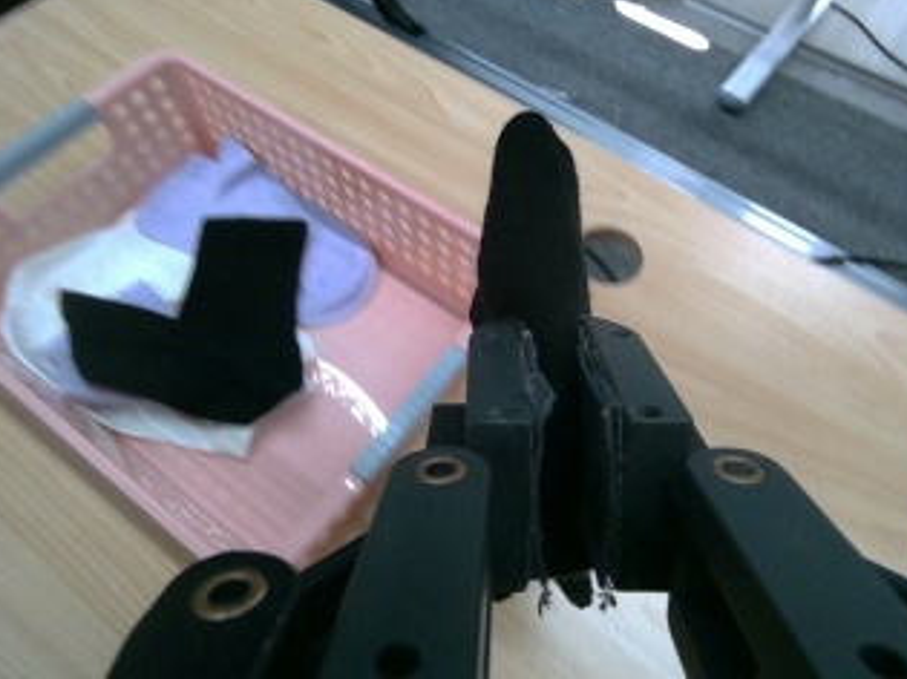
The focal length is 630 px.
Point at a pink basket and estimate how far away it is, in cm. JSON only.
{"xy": [226, 502], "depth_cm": 35.3}
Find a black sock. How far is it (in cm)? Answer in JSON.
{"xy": [208, 361], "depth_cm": 36.1}
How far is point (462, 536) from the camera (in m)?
0.061
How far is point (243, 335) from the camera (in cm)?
38.5
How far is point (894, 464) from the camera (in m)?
0.376
